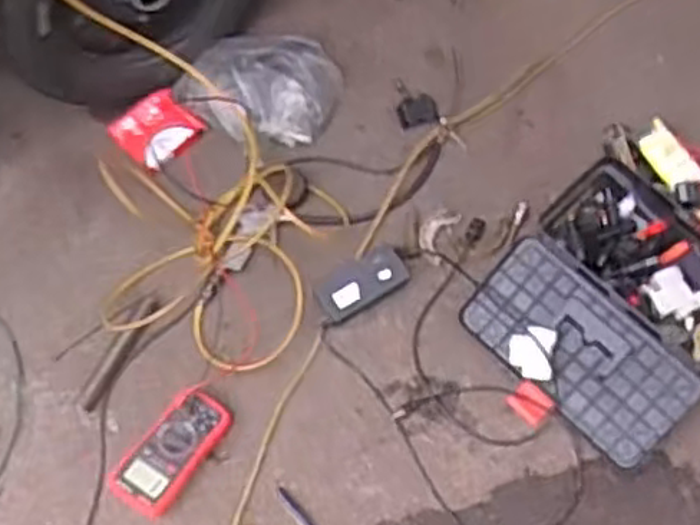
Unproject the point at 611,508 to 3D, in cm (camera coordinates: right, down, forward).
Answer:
(38.2, 35.9, 130.0)

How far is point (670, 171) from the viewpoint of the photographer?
1432 millimetres

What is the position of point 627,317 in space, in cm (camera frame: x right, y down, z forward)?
(40.9, 8.1, 132.0)

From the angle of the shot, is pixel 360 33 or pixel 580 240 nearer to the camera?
pixel 580 240

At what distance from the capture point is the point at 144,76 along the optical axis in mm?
1572

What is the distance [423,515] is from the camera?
129.8cm

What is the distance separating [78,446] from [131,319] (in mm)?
205

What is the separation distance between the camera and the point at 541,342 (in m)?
1.350

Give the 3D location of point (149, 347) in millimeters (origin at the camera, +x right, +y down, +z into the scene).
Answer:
(-304, 130, 1399)

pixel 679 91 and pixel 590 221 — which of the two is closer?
pixel 590 221

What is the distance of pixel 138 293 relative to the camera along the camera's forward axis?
1.429 m

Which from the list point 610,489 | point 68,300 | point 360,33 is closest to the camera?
point 610,489

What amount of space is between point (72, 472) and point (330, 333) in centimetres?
43.0

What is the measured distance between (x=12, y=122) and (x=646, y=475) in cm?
118.9

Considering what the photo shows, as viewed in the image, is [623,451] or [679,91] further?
[679,91]

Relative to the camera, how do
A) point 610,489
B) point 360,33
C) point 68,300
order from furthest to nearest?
point 360,33 → point 68,300 → point 610,489

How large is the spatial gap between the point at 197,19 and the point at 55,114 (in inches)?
11.83

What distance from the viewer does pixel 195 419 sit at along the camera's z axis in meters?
1.345

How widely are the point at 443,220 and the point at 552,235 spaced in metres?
0.183

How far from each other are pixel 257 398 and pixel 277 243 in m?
0.247

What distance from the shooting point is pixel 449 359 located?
1.395 metres

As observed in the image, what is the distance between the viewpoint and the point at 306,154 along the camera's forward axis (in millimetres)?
1524

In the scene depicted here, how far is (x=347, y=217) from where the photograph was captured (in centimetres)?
148.0
